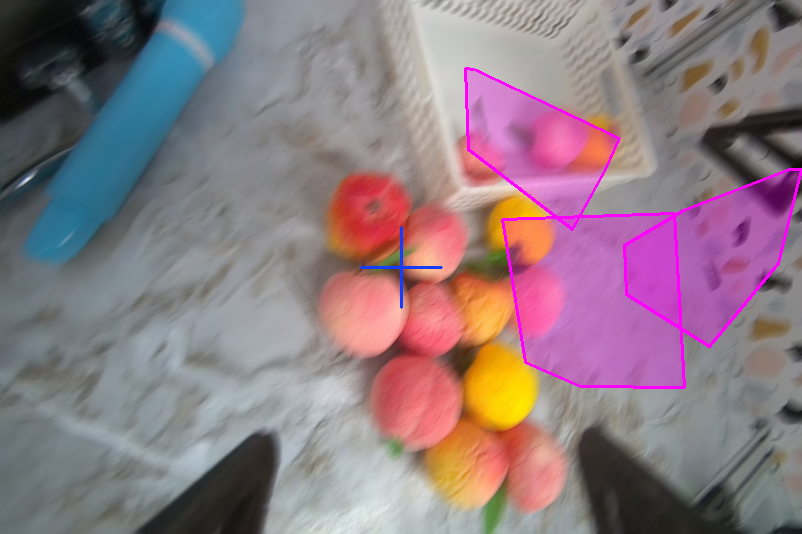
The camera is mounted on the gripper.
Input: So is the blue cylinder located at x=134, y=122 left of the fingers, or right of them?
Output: Left
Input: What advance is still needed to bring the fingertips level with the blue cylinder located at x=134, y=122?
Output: 16.8 cm
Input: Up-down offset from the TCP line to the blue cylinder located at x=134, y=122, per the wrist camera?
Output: Up 7.7 cm
